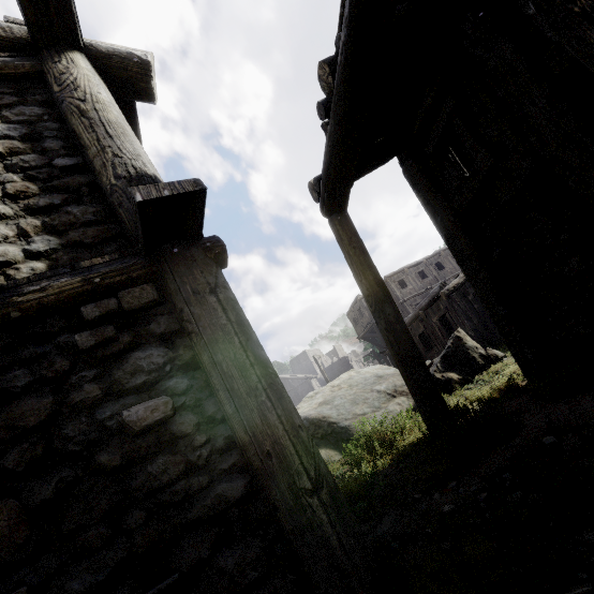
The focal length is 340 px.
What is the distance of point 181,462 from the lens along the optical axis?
2.22 m

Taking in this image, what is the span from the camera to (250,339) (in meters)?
2.68

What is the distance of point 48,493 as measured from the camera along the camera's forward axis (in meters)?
1.94

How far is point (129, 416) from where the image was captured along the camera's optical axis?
2192 mm

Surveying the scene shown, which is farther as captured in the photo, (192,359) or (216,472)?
(192,359)

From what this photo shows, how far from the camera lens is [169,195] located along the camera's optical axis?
2.44 meters

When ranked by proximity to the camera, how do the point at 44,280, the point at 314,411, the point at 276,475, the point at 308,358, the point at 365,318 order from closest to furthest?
1. the point at 276,475
2. the point at 44,280
3. the point at 314,411
4. the point at 365,318
5. the point at 308,358

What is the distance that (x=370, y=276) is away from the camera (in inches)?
239

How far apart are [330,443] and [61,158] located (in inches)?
356

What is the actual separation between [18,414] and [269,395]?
1.58 m

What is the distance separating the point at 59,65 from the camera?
369cm

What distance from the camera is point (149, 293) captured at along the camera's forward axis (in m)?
2.64

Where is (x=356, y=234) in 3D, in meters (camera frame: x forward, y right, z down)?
(6.34, 1.10, -1.12)

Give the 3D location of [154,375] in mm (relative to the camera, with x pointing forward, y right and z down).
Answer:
(2433, -1013, 573)

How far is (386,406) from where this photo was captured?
33.6 feet

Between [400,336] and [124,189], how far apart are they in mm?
4518

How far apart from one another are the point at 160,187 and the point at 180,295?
2.60 feet

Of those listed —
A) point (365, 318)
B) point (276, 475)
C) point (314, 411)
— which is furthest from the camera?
point (365, 318)

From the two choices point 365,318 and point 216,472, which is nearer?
point 216,472

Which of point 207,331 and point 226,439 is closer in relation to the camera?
point 226,439

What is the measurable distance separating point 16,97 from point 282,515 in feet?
15.2

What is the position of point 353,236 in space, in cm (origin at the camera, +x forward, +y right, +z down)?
(630, 103, -107)

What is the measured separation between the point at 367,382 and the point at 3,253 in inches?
430
